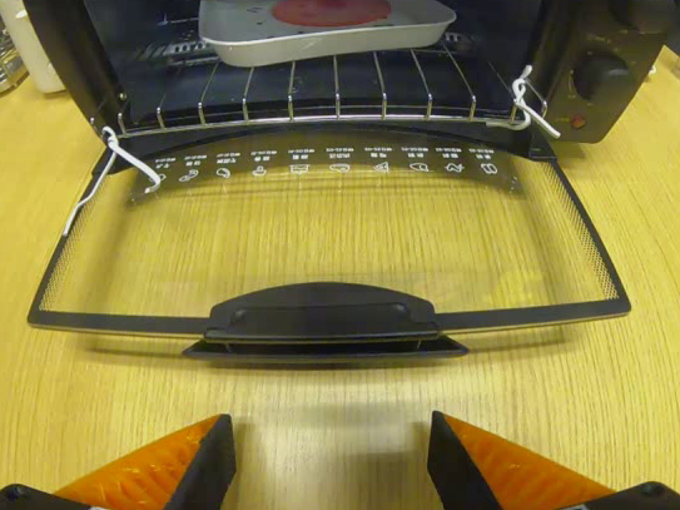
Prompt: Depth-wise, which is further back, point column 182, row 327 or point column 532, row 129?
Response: Point column 532, row 129 is more distant.

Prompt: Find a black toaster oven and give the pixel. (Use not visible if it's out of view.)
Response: column 601, row 26

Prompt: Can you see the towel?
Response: No.

